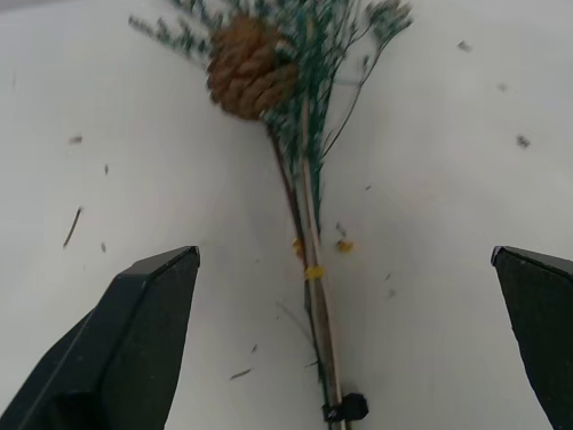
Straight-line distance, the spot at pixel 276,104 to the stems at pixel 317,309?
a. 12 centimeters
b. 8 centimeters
b
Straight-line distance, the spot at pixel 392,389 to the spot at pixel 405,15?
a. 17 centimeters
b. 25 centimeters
a
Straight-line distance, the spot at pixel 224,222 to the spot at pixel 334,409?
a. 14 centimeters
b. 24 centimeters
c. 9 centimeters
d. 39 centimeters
c
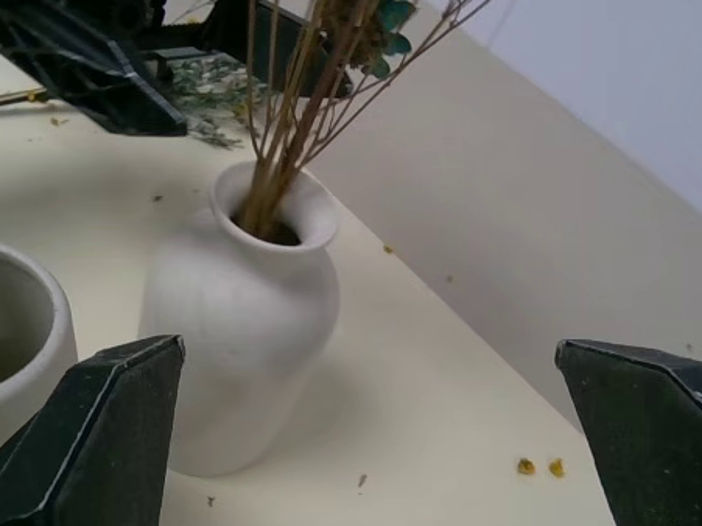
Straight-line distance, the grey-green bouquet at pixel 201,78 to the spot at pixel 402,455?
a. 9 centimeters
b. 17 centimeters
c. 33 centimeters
c
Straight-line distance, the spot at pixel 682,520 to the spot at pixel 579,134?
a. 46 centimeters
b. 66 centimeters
b
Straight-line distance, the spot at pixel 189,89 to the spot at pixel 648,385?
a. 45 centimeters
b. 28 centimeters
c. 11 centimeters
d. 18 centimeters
a
